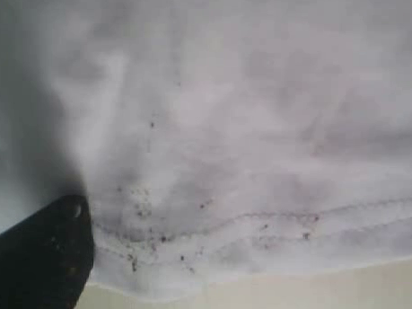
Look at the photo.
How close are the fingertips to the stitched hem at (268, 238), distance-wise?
0.004 m
